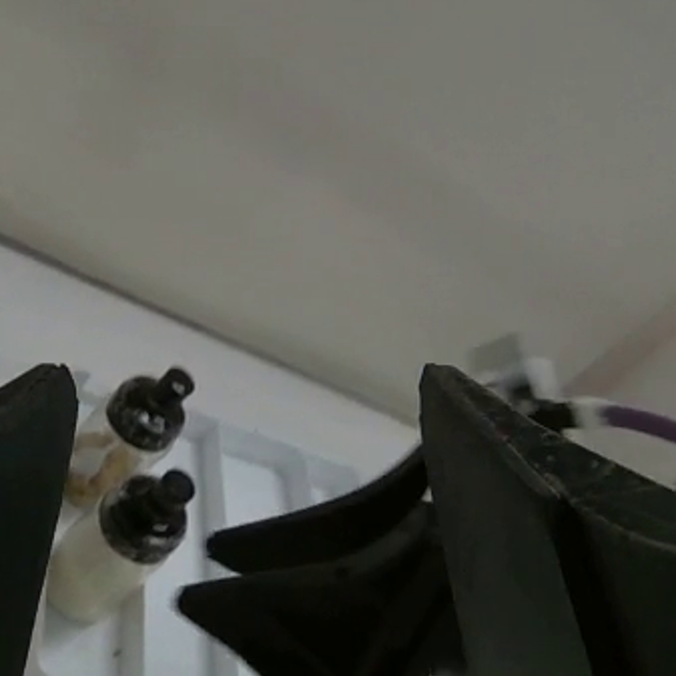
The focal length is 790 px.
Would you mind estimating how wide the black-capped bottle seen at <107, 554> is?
5.5 centimetres.
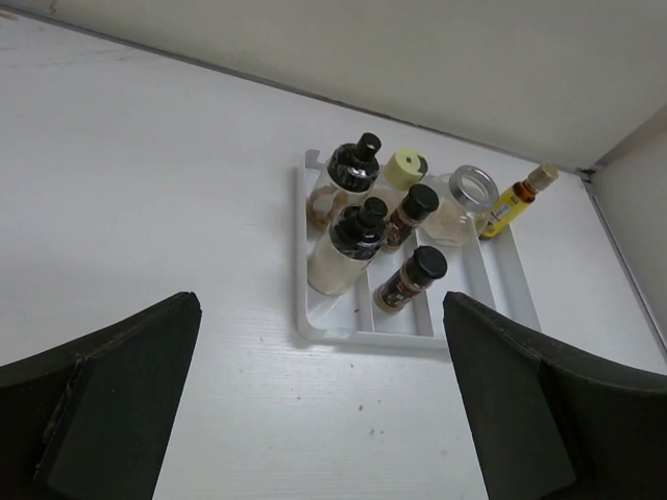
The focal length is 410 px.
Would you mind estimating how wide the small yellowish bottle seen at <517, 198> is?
3.6 centimetres.
